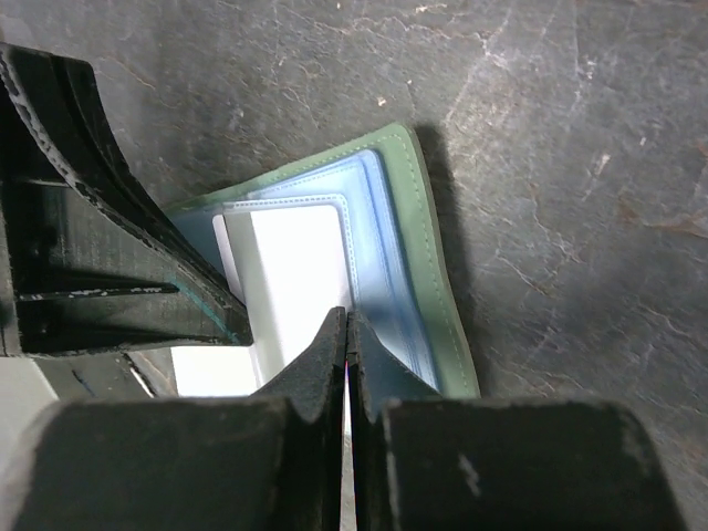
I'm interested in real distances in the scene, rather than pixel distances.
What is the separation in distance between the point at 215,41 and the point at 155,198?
0.277 feet

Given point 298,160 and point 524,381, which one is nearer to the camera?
point 524,381

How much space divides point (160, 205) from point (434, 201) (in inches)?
5.77

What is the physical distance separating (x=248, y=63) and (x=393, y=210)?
0.084 metres

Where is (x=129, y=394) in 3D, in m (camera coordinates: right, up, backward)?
(-0.144, -0.082, -0.279)

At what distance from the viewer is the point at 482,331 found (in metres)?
0.134

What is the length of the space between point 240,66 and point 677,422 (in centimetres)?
18.0

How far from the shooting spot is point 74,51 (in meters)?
0.229

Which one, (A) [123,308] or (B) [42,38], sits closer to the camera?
(A) [123,308]

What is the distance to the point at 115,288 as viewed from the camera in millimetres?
155

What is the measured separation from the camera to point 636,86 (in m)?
0.099

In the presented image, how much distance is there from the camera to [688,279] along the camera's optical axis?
0.333 ft

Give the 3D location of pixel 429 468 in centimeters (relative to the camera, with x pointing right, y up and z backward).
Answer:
(0.6, -1.5, -3.1)

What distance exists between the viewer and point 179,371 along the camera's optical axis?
0.215 m

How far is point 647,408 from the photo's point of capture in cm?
11.3

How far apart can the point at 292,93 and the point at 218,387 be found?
0.443 feet

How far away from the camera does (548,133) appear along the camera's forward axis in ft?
0.365

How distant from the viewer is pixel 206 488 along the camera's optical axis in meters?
0.030

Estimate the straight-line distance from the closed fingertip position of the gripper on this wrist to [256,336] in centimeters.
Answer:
4.8

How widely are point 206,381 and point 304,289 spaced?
83mm

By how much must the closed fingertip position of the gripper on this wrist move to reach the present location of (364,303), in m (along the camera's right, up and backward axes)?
(0.006, 0.005, 0.002)

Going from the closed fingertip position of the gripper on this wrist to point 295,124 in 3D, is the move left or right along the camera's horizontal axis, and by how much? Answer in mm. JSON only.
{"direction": "left", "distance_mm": 18}

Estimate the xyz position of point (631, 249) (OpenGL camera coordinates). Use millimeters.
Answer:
(69, 4, -107)

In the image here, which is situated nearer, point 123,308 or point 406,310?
point 406,310

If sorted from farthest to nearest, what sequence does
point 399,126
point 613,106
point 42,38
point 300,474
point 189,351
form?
point 42,38, point 189,351, point 399,126, point 613,106, point 300,474

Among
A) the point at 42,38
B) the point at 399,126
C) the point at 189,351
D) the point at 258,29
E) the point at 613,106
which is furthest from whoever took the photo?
the point at 42,38

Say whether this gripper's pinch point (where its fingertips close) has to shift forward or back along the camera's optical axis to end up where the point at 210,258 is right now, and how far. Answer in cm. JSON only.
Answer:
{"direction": "forward", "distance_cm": 2.9}
